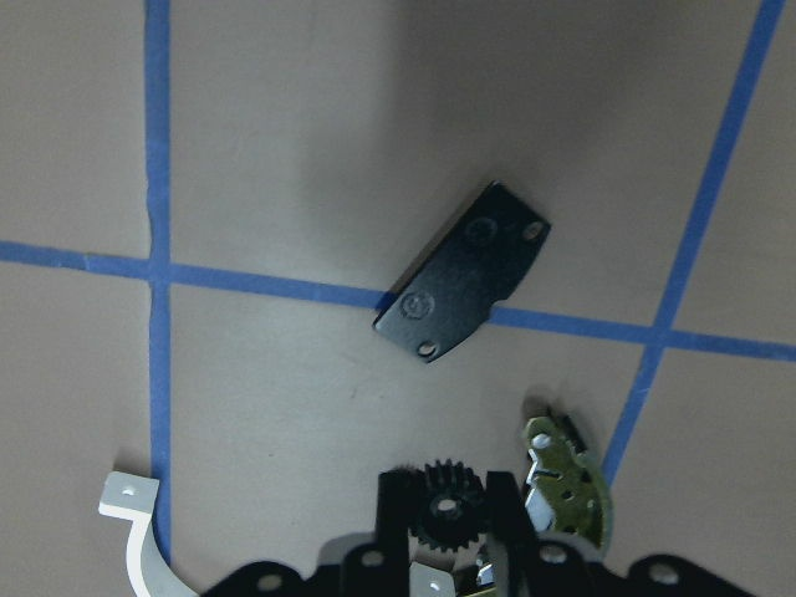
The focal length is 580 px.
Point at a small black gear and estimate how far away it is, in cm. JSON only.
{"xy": [452, 516], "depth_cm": 15.5}
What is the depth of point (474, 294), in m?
0.265
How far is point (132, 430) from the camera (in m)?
0.297
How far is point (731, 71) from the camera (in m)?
0.241
